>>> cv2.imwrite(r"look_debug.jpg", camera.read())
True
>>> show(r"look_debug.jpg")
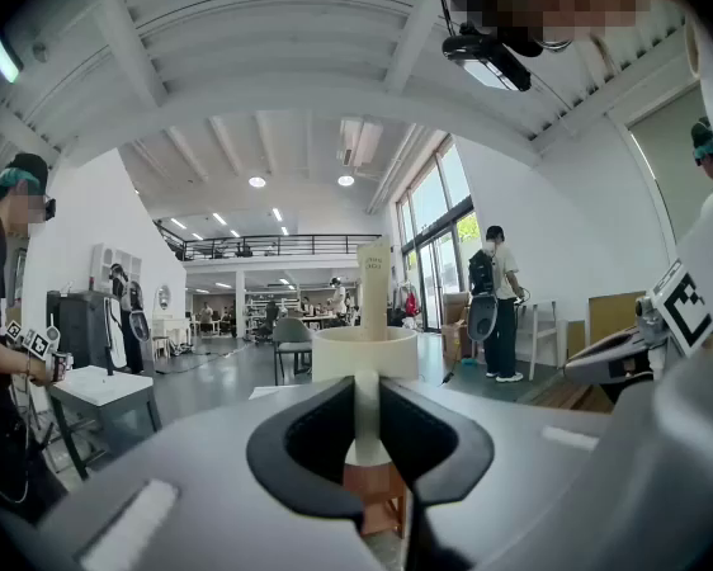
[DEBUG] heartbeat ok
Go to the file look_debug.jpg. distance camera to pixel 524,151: 4.8ft
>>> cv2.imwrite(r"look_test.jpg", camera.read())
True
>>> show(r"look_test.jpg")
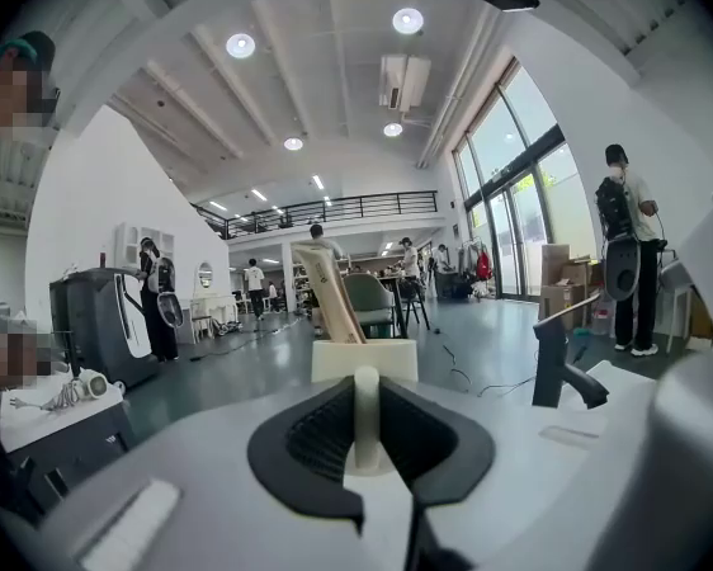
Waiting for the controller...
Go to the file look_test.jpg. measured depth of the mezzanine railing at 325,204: 21.6ft
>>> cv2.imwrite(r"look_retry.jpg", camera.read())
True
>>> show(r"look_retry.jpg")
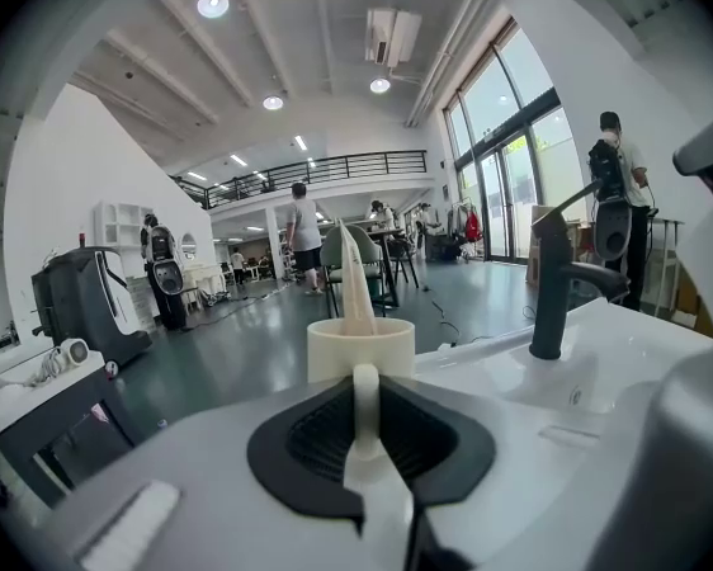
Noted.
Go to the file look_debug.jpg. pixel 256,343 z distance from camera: 16.8ft
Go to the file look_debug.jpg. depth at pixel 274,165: 20.6ft
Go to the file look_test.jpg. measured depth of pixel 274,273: 24.9ft
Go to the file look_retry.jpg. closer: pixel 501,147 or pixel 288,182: pixel 501,147
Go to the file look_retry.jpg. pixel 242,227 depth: 22.8ft
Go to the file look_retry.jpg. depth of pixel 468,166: 13.2ft
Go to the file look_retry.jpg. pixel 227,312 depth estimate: 8.4ft
